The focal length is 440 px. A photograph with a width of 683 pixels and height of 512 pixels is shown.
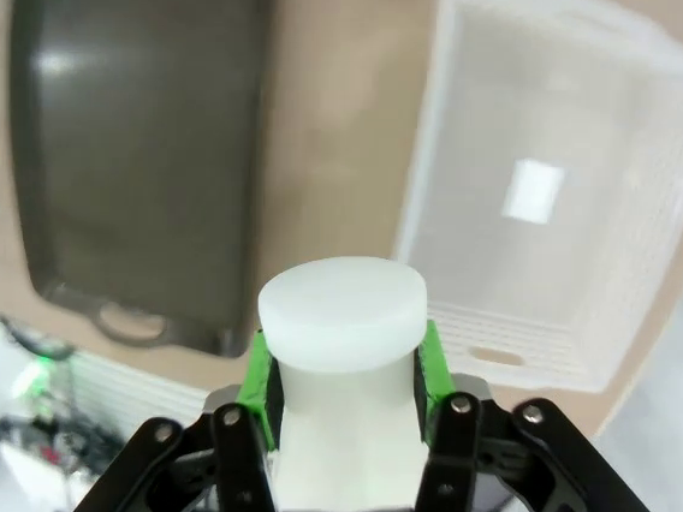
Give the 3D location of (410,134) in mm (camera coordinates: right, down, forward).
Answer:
(55, -96, 332)

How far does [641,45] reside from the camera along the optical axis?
0.27m

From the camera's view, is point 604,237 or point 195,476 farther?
point 604,237

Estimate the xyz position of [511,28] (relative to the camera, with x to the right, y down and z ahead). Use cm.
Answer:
(13.0, -17.4, 28.4)

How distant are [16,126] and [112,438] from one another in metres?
0.71

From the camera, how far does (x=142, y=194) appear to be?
1.252 ft

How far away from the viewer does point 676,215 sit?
324 mm

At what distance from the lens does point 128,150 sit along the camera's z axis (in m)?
0.36

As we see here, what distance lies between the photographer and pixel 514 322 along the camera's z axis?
0.40 metres

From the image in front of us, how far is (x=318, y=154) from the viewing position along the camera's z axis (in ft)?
1.15

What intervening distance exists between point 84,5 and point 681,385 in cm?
136.0

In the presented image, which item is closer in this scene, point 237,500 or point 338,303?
point 237,500

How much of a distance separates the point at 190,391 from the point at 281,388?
63.4 cm

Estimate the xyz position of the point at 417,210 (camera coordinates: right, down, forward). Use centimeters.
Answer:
(6.4, -3.8, 35.9)

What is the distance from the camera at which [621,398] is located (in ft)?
1.39

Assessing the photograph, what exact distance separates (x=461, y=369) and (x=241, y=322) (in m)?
0.23

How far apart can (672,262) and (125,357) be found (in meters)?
0.63

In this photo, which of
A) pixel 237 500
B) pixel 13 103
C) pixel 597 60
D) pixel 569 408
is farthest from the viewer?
pixel 569 408

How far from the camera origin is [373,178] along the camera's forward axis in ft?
1.16

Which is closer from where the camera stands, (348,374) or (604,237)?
(348,374)

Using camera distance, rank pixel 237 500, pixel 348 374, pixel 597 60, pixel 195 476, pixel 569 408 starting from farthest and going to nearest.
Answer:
1. pixel 569 408
2. pixel 597 60
3. pixel 348 374
4. pixel 195 476
5. pixel 237 500

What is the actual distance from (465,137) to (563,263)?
0.15 m

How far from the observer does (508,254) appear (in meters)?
0.37
